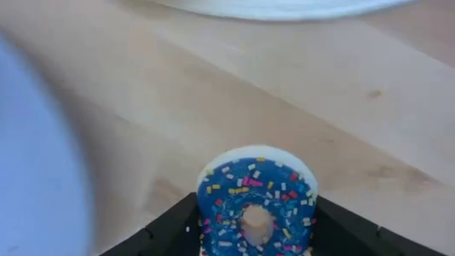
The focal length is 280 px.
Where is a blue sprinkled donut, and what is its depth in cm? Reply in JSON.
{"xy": [256, 224], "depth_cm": 9.2}
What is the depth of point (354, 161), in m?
0.130
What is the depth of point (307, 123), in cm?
12.8
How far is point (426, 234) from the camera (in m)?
0.136
